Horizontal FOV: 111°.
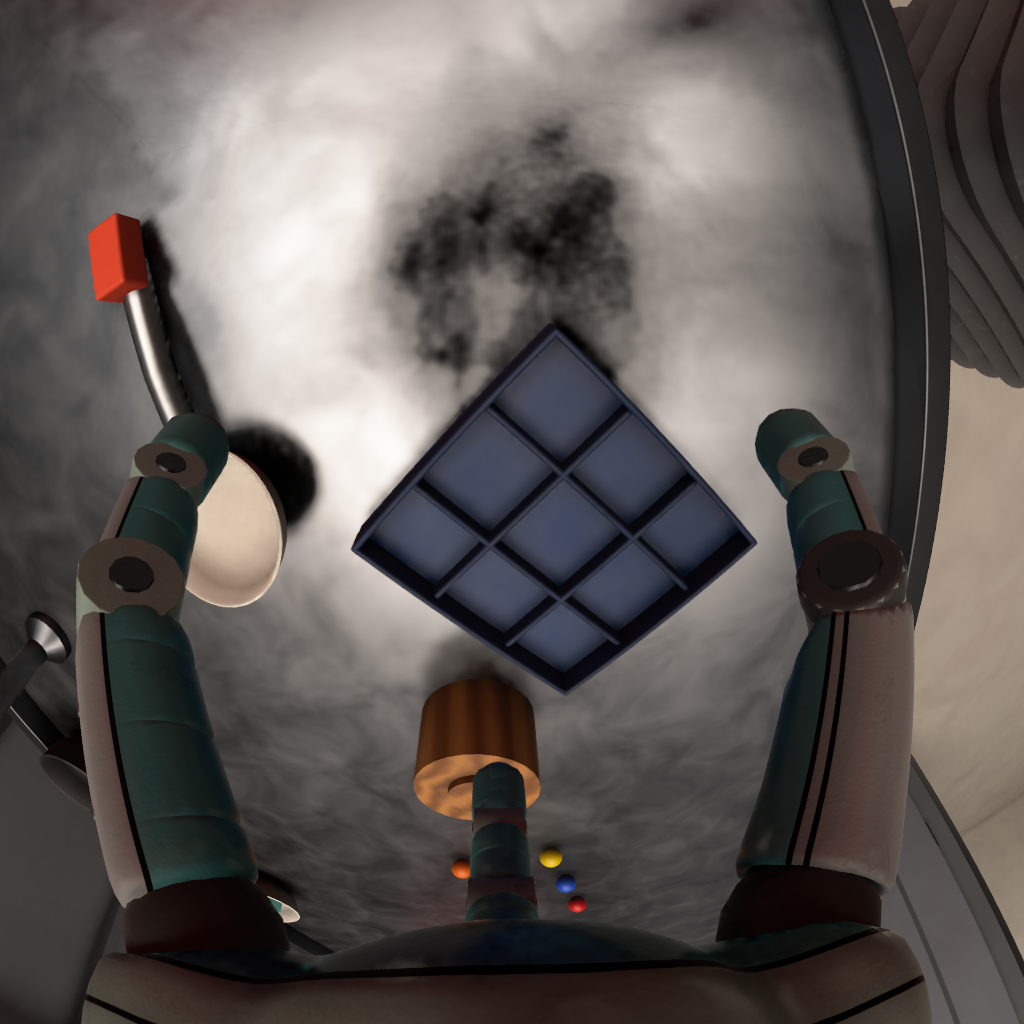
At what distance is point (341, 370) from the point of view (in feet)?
0.69

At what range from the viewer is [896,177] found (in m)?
0.16

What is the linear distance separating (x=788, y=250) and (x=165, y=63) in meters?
0.29

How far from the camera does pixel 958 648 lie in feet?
5.11

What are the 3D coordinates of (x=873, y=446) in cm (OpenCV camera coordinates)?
(19.3, -3.5, 23.5)

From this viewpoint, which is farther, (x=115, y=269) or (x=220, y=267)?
(x=220, y=267)

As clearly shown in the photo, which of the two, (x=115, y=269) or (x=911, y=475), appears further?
(x=911, y=475)

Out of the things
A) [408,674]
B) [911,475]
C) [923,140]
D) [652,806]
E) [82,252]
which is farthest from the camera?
[652,806]

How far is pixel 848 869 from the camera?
0.04m

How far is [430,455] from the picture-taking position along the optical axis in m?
0.21

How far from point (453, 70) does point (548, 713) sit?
1.114 ft

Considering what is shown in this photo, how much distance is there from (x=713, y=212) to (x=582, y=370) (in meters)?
0.09

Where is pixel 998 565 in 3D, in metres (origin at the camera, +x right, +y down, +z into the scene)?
(1.824, 0.201, 1.373)

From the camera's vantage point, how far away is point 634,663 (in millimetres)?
294

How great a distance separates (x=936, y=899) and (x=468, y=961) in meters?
2.22

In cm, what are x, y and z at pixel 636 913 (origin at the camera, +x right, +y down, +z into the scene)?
(15.3, 49.4, 50.4)

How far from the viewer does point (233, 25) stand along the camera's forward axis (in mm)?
134

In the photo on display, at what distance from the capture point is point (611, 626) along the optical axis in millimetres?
272

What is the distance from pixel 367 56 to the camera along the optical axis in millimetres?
150

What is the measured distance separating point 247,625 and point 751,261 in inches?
12.58

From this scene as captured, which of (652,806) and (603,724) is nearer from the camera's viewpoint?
(603,724)

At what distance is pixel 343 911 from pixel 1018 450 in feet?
6.92

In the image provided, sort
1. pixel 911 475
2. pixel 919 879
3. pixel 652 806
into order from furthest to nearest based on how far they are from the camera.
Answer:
pixel 919 879
pixel 652 806
pixel 911 475
